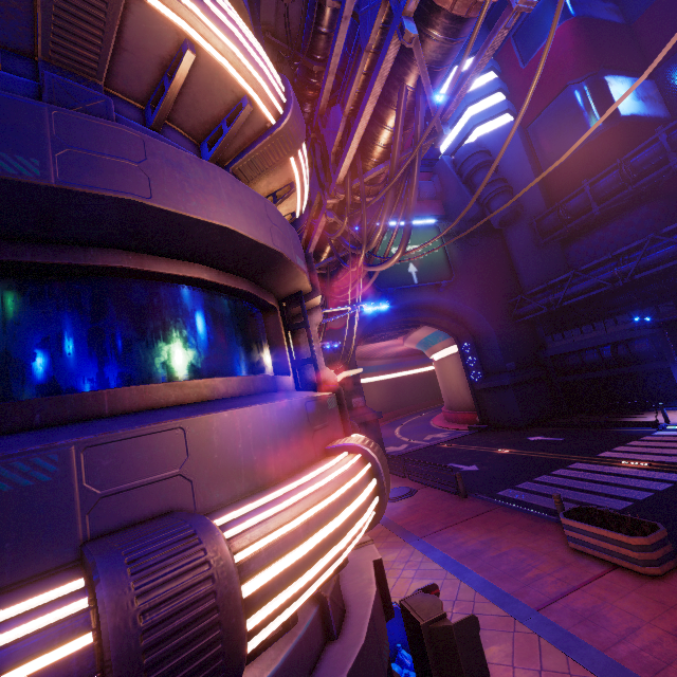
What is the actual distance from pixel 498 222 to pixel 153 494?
3257 centimetres

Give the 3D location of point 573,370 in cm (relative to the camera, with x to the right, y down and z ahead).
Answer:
(1945, 267, 2797)

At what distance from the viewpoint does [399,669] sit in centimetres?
601

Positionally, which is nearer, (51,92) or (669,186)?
(51,92)

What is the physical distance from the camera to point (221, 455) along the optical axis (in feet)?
8.20

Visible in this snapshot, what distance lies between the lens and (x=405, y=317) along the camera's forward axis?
30562mm

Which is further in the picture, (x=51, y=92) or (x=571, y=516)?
(x=571, y=516)

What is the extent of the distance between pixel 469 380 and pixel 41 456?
34.9 metres

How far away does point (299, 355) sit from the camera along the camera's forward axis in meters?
5.70

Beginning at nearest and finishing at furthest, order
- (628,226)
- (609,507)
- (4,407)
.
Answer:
(4,407), (609,507), (628,226)

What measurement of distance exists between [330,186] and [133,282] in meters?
7.32

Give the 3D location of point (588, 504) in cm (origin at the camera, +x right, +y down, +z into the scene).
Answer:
(886, 586, 1198)

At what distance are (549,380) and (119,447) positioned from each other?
33.9 meters

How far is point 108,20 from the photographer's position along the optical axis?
2.69 meters

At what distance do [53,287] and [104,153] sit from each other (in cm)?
113

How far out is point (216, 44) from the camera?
3.23m

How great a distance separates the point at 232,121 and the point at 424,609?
708 cm

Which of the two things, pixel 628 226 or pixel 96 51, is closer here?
pixel 96 51

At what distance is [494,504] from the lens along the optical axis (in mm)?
13383

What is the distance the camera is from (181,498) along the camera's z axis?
2.21 metres

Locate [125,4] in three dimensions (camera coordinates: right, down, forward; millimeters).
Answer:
(-1717, -2688, 2727)

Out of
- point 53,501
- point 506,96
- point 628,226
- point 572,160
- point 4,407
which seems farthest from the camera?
point 506,96

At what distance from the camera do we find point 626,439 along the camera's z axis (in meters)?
18.4
